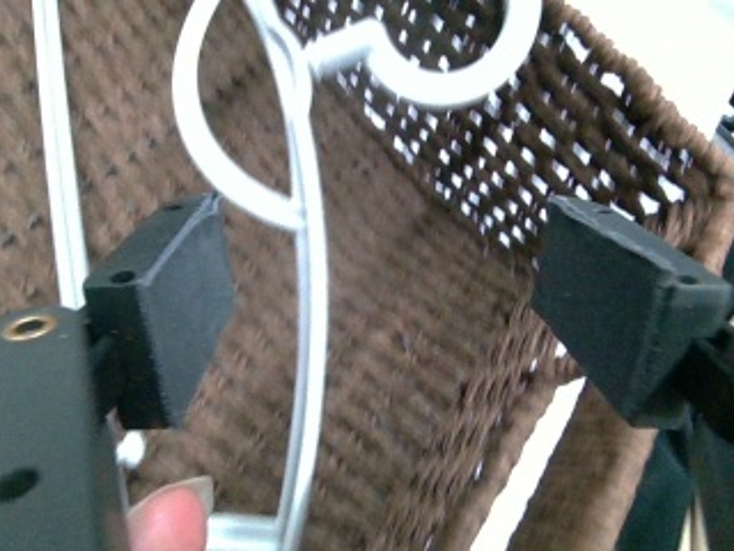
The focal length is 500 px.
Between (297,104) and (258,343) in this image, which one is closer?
(258,343)

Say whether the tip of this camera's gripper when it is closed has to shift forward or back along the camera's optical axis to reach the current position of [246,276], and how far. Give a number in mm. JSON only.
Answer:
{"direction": "forward", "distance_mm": 109}

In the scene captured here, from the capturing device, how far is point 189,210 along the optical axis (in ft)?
0.32

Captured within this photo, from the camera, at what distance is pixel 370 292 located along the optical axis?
0.779 ft

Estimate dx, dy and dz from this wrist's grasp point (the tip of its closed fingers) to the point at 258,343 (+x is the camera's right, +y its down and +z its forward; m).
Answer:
(-0.048, 0.033, 0.101)

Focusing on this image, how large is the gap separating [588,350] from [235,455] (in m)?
0.14

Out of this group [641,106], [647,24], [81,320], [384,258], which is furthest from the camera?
[647,24]

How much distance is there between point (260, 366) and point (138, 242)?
0.419 feet

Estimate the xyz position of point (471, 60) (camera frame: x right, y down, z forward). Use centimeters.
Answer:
(4.4, -9.0, 21.0)

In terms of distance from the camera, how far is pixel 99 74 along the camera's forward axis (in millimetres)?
224

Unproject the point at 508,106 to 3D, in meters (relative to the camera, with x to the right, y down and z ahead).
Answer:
(0.060, -0.072, 0.213)

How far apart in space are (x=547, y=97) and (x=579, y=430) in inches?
5.12

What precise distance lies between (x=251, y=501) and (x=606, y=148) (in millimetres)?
195

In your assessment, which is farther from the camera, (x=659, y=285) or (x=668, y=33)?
(x=668, y=33)

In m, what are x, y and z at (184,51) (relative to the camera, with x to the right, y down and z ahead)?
(-0.091, -0.111, 0.244)

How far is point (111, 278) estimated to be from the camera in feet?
0.25

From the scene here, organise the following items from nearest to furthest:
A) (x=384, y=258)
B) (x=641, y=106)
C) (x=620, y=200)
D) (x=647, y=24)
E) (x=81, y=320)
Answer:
(x=81, y=320), (x=641, y=106), (x=620, y=200), (x=384, y=258), (x=647, y=24)

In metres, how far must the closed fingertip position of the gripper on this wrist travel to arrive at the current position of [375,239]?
0.14

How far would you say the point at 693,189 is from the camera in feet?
0.60

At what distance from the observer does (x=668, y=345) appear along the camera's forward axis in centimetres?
8.0

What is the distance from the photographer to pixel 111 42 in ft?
0.76

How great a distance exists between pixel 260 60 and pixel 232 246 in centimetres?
10.7

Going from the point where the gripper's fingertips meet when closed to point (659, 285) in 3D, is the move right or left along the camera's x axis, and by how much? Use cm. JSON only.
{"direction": "right", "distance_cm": 4.3}

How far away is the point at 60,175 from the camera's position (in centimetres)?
20.2

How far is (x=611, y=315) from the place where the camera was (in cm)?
9.1

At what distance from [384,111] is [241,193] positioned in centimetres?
8.8

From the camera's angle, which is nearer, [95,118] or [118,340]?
[118,340]
